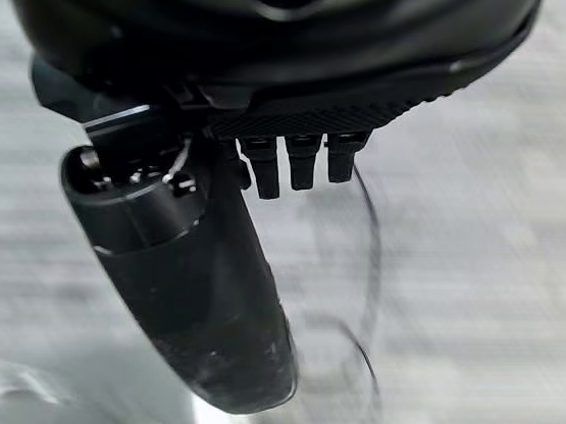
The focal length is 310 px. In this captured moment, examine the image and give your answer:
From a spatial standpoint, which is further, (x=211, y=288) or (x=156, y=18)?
(x=211, y=288)

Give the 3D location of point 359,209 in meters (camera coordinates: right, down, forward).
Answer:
(0.153, -0.005, 0.625)

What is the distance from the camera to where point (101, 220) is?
0.070 m

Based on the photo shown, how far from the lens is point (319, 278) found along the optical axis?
23.92 inches

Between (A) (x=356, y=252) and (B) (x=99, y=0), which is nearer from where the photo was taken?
(B) (x=99, y=0)

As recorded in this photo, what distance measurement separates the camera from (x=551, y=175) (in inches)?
25.09

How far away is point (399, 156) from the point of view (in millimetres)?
641

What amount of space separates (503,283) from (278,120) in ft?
2.355

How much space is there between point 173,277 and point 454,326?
2.208ft

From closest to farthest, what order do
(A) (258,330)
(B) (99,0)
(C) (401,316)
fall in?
1. (B) (99,0)
2. (A) (258,330)
3. (C) (401,316)

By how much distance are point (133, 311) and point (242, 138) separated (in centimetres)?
6.0

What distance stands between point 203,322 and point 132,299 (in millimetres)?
22

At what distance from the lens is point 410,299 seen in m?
0.610

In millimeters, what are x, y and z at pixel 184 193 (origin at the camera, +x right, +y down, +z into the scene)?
(-24, -5, 74)

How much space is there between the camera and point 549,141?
0.646 m

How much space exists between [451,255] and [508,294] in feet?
0.440

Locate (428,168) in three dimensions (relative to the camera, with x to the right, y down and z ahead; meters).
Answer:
(0.293, -0.087, 0.637)

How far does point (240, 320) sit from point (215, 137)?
0.056 m

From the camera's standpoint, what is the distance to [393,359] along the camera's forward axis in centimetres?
59.7

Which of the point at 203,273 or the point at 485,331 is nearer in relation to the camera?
the point at 203,273

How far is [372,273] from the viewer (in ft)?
2.014

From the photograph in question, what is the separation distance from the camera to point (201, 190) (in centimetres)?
7.7

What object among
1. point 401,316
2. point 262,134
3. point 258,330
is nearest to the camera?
point 262,134
